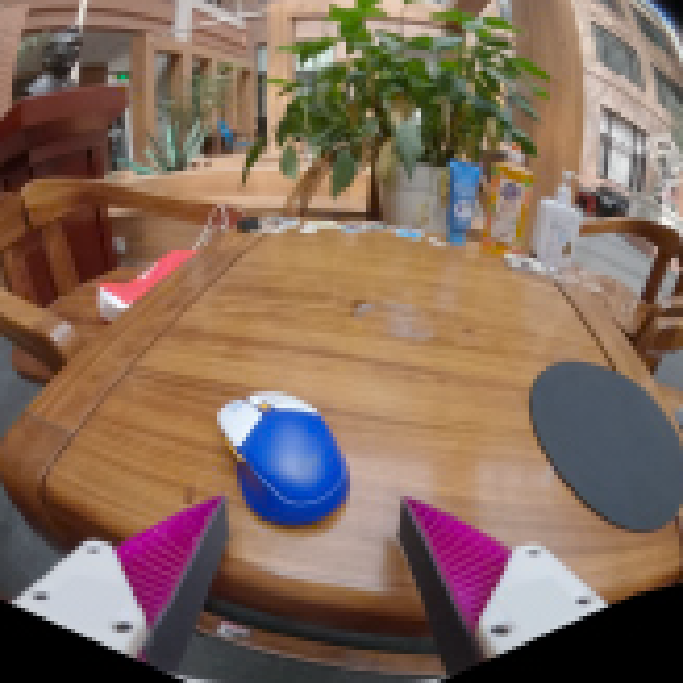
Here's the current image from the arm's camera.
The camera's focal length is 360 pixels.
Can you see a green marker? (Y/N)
N.
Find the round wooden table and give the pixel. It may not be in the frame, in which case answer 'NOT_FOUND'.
(389,343)
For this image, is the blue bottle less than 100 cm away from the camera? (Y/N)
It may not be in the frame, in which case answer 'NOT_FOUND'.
Y.
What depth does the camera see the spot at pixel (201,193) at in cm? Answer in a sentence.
The camera sees the spot at pixel (201,193) at a depth of 212.1 cm.
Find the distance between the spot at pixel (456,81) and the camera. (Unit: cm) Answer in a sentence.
The distance from the camera to the spot at pixel (456,81) is 74.4 cm.
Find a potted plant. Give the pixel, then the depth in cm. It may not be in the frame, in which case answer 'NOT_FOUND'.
(410,93), 92.2 cm
